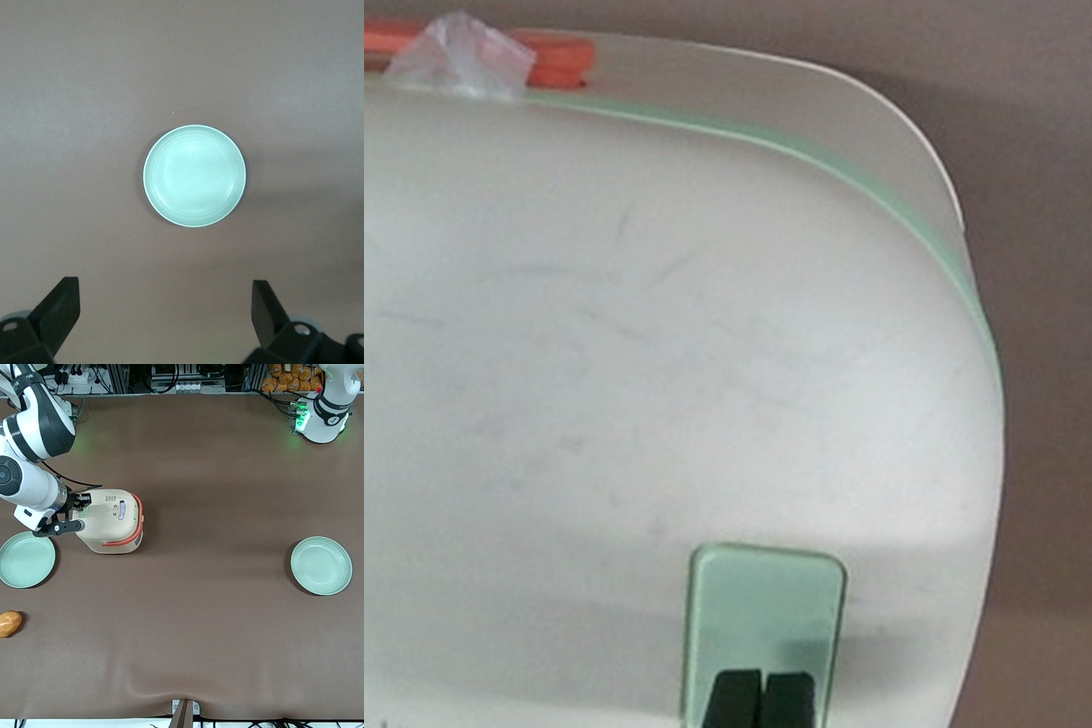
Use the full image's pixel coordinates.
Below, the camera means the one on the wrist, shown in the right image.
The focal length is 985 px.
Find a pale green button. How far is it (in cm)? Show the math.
Location: (761, 622)
Endpoints: (686, 637), (836, 653)
Apparent size = √((836 - 686)² + (653 - 637)²) = 151 px
True size ≈ 2.6 cm
Distance = focal length × true size / apparent size = 985 × 2.6 / 151 = 17.0 cm
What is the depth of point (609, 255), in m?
0.148
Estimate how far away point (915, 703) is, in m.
0.182
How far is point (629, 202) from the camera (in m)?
0.149
